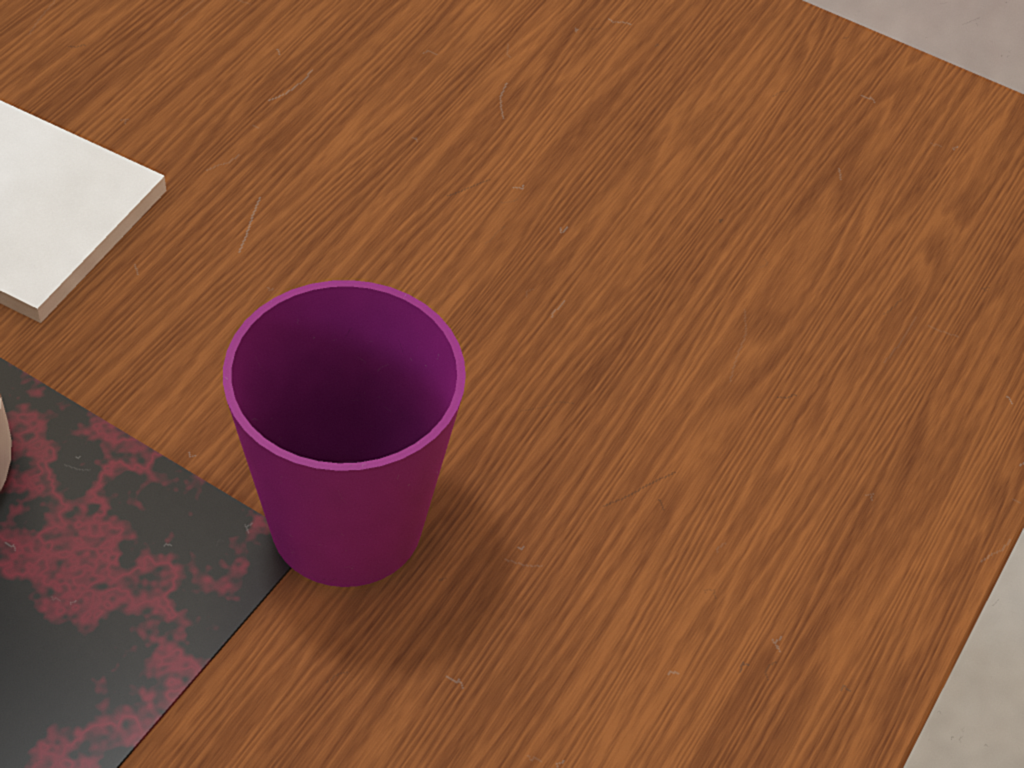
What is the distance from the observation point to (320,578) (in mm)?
681

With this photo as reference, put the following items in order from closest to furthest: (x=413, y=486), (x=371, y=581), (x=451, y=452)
(x=413, y=486)
(x=371, y=581)
(x=451, y=452)

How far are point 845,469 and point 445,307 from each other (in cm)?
18.7

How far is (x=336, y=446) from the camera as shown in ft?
2.330

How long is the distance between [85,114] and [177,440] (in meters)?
0.199

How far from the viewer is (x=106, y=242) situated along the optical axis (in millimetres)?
780

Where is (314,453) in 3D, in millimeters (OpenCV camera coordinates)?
(-79, 28, 708)

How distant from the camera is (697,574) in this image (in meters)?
0.702

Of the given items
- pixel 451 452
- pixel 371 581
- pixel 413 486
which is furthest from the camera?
pixel 451 452

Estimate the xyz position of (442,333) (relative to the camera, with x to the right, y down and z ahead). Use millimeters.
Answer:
(-25, -18, 642)

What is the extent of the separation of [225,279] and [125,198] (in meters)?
0.061

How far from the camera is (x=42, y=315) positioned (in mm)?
756

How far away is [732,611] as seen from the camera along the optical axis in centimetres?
69.3

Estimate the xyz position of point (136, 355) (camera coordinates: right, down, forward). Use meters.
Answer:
(-0.160, -0.012, 0.751)

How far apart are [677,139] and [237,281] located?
8.91 inches

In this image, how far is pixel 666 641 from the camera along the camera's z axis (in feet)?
2.239

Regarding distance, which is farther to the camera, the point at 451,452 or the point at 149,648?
the point at 451,452

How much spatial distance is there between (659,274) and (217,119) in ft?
0.737

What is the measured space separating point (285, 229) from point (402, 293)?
16.6cm

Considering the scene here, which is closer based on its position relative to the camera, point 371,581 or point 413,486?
point 413,486

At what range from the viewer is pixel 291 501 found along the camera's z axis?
24.82 inches

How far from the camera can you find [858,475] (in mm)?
737
